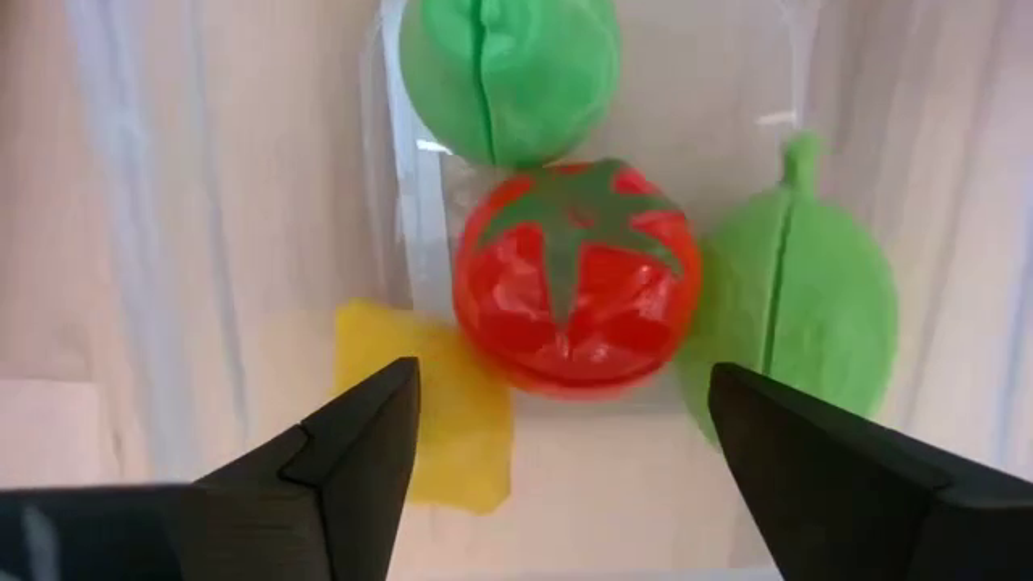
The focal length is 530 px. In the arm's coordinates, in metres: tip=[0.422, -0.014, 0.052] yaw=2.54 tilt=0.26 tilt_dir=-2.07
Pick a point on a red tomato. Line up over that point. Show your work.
Red tomato: pixel (575, 284)
Spot straight below the gripper: (564, 385)
Gap right in the picture: about 0.001 m
Gap up in the picture: about 0.022 m
Picture right, in the arm's axes = (cos(yaw), sin(yaw)) = (cos(2.54), sin(2.54)) = (-0.824, 0.566)
Picture up, in the arm's axes = (-sin(yaw), cos(yaw)) = (-0.566, -0.824)
Move = gap right * picture right + gap up * picture up = 0.001 * (-0.824, 0.566) + 0.022 * (-0.566, -0.824) = (-0.013, -0.018) m
New position = tip + move = (0.422, -0.014) + (-0.013, -0.018) = (0.409, -0.032) m
Length of the move = sqrt((-0.013)^2 + (-0.018)^2) = 0.022 m
Lined up to begin with (within 0.02 m)? 0.022 >= 0.02, so no
